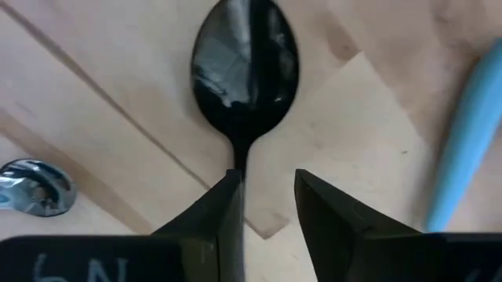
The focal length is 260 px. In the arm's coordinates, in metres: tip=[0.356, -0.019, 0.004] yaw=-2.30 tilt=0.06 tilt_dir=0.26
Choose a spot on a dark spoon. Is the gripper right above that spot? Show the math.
Dark spoon: pixel (245, 59)
Where the gripper would land: (273, 174)
Error right in the picture ≈ -0.013 m
Error up in the picture ≈ 0.050 m
Picture right, in the arm's axes = (cos(yaw), sin(yaw)) = (cos(-2.30), sin(-2.30)) = (-0.666, -0.746)
Picture up, in the arm's axes = (-sin(yaw), cos(yaw)) = (0.746, -0.666)
Move = error right · picture right + error up · picture up = -0.013 · (-0.666, -0.746) + 0.050 · (0.746, -0.666) = (0.046, -0.024) m
Goal = tip + move = (0.356, -0.019) + (0.046, -0.024) = (0.402, -0.043) m
Length of the move = √(0.046² + (-0.024)²) = 0.052 m
Lined up (within 0.02 m)? 0.052 ≥ 0.02, so no
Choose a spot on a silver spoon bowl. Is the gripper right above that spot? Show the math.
Silver spoon bowl: pixel (35, 188)
Where the gripper would land: (273, 174)
Error right in the picture ≈ -0.096 m
Error up in the picture ≈ 0.001 m
Picture right, in the arm's axes = (cos(yaw), sin(yaw)) = (cos(-2.30), sin(-2.30)) = (-0.666, -0.746)
Picture up, in the arm's axes = (-sin(yaw), cos(yaw)) = (0.746, -0.666)
Move = error right · picture right + error up · picture up = -0.096 · (-0.666, -0.746) + 0.001 · (0.746, -0.666) = (0.065, 0.071) m
Goal = tip + move = (0.356, -0.019) + (0.065, 0.071) = (0.421, 0.052) m
Length of the move = √(0.065² + 0.071²) = 0.096 m
Lined up (within 0.02 m)? 0.096 ≥ 0.02, so no
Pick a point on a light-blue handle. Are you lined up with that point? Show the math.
Light-blue handle: pixel (467, 133)
Where the gripper would land: (273, 174)
Error right in the picture ≈ 0.077 m
Error up in the picture ≈ 0.022 m
Picture right, in the arm's axes = (cos(yaw), sin(yaw)) = (cos(-2.30), sin(-2.30)) = (-0.666, -0.746)
Picture up, in the arm's axes = (-sin(yaw), cos(yaw)) = (0.746, -0.666)
Move = error right · picture right + error up · picture up = 0.077 · (-0.666, -0.746) + 0.022 · (0.746, -0.666) = (-0.035, -0.072) m
Goal = tip + move = (0.356, -0.019) + (-0.035, -0.072) = (0.321, -0.091) m
Length of the move = √((-0.035)² + (-0.072)²) = 0.080 m
Lined up (within 0.02 m)? 0.080 ≥ 0.02, so no
